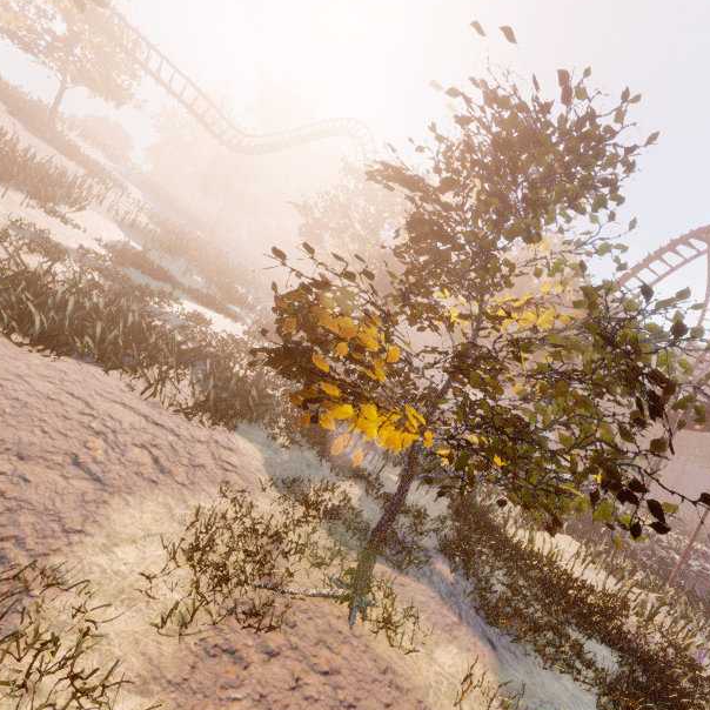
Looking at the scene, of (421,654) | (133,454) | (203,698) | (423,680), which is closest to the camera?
(203,698)

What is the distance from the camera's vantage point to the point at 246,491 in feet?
23.3

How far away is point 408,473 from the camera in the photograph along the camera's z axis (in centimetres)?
599

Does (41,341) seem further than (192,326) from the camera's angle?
No

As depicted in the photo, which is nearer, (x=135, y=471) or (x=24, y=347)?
(x=135, y=471)

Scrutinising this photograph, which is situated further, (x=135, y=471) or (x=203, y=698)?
(x=135, y=471)

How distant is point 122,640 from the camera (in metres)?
3.90

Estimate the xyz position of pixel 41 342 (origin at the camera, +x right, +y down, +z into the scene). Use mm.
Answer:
(-6089, -235, 7199)

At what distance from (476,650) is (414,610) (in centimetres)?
117

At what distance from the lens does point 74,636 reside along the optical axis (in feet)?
12.1

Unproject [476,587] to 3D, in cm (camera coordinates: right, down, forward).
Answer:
(277, 531, 854)

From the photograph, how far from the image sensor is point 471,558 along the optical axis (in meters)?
9.42

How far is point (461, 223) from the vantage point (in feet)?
17.5

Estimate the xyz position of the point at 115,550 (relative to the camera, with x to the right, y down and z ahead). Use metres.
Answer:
(-3.10, 2.54, 4.77)

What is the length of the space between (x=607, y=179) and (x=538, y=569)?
12651mm

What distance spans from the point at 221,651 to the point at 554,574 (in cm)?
1236

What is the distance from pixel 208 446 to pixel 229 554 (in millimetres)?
3016

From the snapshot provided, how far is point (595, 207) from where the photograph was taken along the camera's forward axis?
14.0ft

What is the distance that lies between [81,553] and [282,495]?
13.3 ft

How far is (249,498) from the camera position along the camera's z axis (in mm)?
7337

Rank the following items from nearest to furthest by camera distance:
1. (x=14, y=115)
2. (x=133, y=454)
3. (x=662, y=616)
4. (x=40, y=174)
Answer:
(x=133, y=454)
(x=662, y=616)
(x=40, y=174)
(x=14, y=115)

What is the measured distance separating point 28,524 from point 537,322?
7817mm

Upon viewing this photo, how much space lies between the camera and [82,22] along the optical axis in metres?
27.1
